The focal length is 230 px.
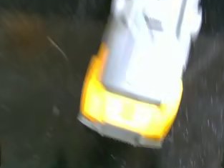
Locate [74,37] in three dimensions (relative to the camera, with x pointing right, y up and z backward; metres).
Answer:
(-0.032, 0.040, -0.198)

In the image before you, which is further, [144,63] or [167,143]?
[167,143]

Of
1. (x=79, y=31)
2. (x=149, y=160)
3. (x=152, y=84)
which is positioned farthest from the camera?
(x=79, y=31)

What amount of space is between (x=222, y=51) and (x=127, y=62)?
0.386ft

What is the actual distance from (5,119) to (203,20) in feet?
0.609

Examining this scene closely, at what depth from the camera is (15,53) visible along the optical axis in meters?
0.191

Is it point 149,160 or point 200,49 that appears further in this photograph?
point 200,49

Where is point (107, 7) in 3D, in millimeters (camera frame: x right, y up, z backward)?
(-4, 69, -209)

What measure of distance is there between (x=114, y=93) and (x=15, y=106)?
0.308 ft

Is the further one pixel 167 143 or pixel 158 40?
pixel 167 143

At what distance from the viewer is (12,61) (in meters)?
0.189

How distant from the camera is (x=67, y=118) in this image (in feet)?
0.576

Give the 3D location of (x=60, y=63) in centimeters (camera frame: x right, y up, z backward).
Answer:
(-4.3, 1.7, -19.0)

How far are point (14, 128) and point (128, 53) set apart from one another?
10.9 cm

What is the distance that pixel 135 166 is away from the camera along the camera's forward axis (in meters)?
0.167

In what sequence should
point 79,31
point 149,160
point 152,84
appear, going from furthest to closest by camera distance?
point 79,31
point 149,160
point 152,84

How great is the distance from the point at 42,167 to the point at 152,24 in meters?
0.122

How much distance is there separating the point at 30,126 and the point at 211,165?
0.136 metres

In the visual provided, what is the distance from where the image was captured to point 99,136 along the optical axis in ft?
0.567

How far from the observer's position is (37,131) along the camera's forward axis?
0.172m

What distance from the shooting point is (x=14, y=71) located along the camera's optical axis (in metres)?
0.186

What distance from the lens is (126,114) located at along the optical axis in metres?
0.131

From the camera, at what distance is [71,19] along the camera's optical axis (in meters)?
0.203
